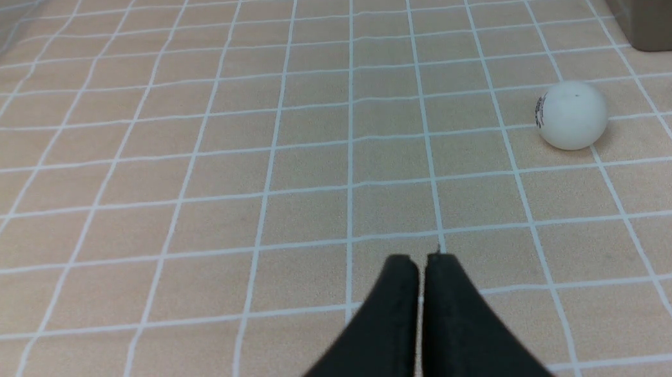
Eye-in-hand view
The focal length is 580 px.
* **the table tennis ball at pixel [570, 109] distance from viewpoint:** 32 centimetres
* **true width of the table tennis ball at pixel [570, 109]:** 4 centimetres
